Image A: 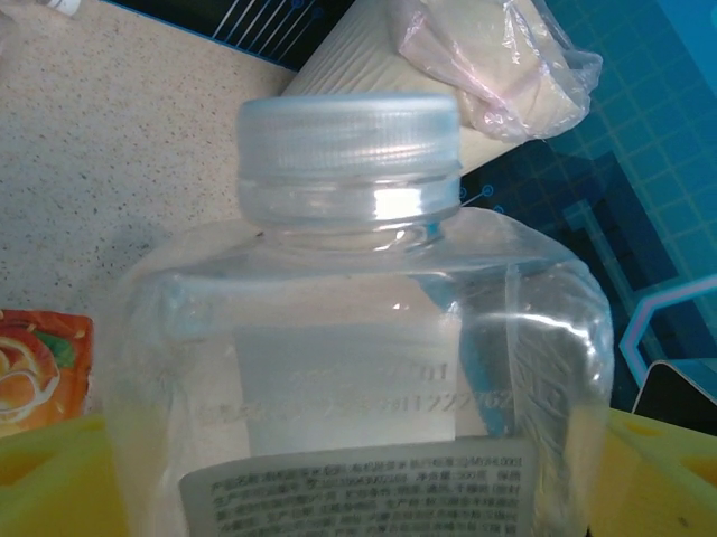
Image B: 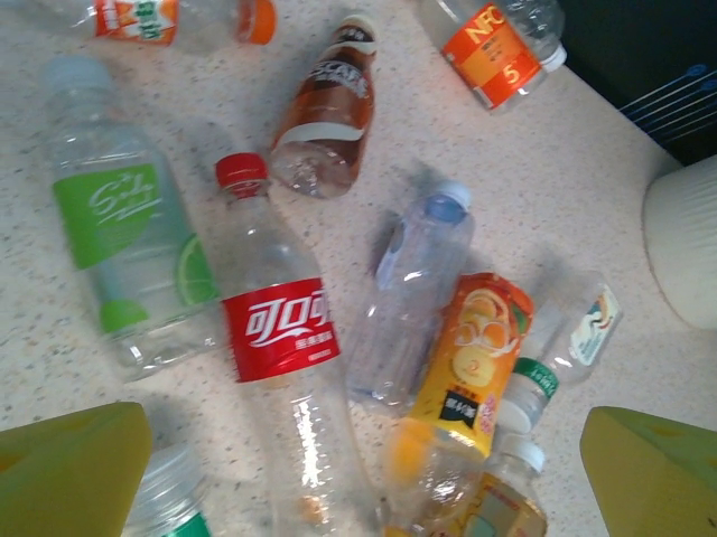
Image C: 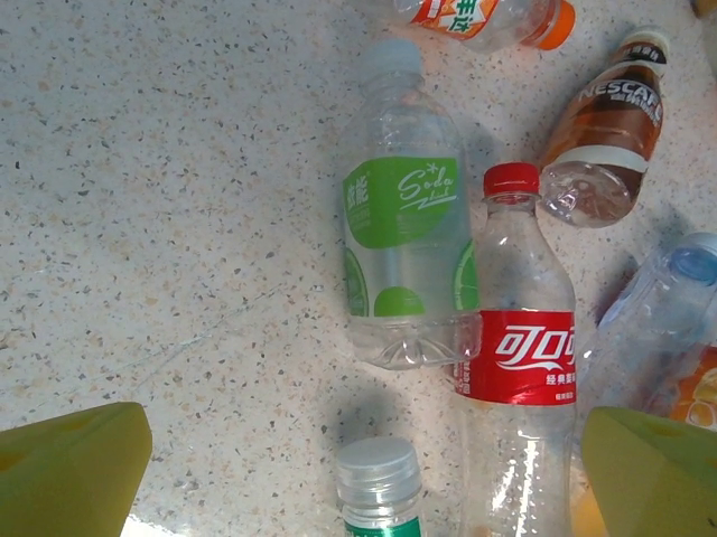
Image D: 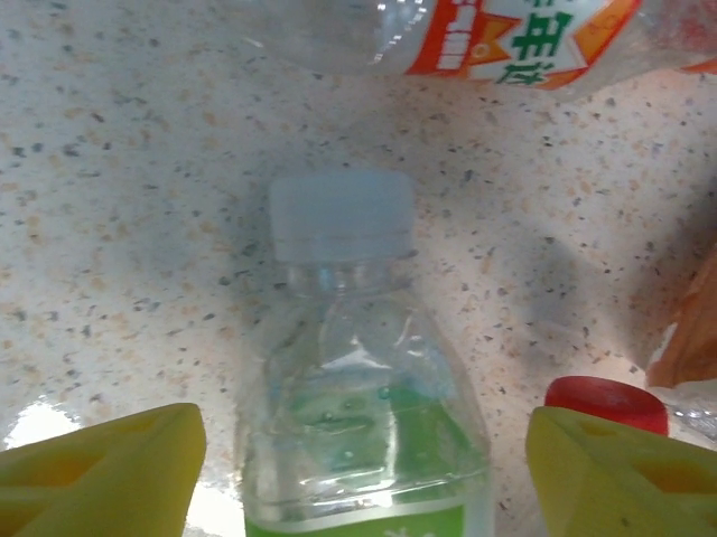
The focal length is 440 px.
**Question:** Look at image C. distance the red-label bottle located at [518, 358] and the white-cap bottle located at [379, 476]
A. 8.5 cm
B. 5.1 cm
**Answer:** A

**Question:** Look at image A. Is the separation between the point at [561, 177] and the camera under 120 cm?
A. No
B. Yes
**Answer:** B

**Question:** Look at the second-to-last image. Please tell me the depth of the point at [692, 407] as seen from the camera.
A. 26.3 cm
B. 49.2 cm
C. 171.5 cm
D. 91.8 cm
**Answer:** A

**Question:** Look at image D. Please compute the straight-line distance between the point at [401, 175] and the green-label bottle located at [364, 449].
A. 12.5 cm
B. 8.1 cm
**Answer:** B

